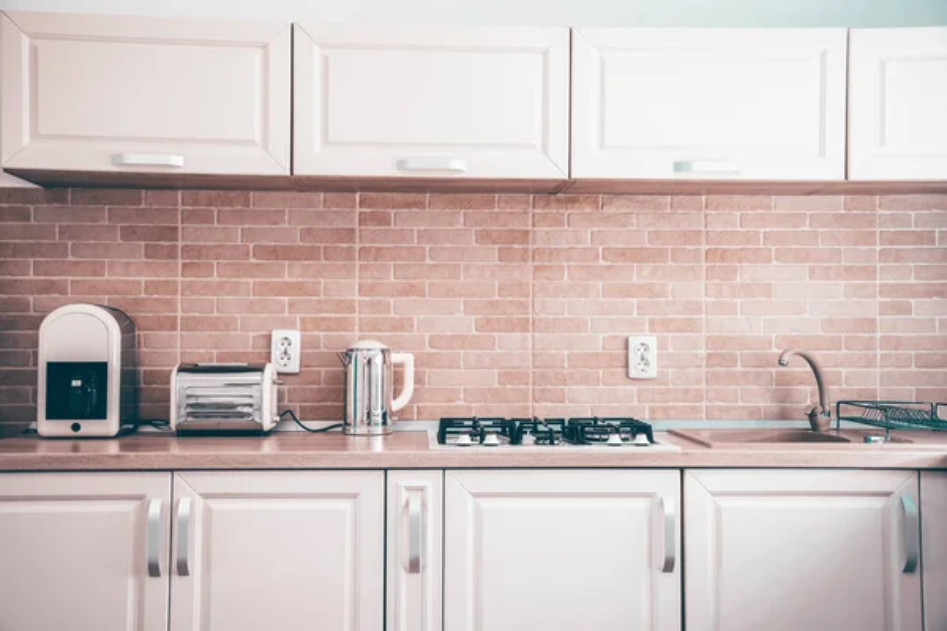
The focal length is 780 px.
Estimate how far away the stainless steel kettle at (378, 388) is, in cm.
225.8
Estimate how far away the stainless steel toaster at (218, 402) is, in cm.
221.9
